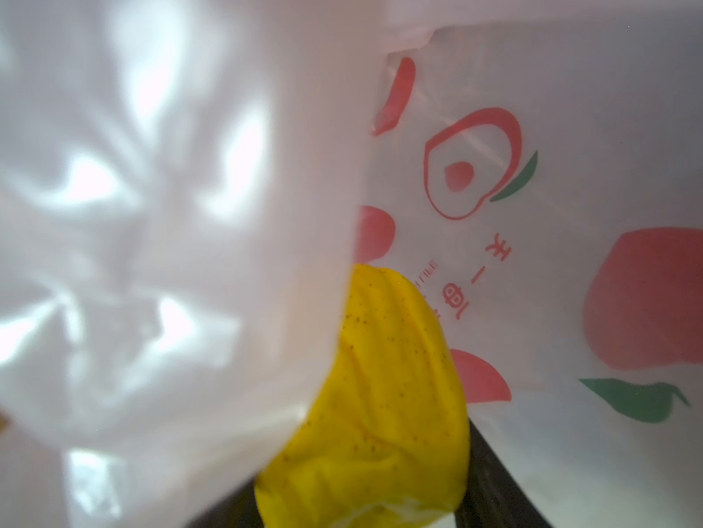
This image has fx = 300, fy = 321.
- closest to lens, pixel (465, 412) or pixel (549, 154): pixel (465, 412)
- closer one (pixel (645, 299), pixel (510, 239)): pixel (645, 299)
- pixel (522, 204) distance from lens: 15.2 centimeters
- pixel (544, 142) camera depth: 14.5 centimeters
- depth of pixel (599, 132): 12.9 centimeters
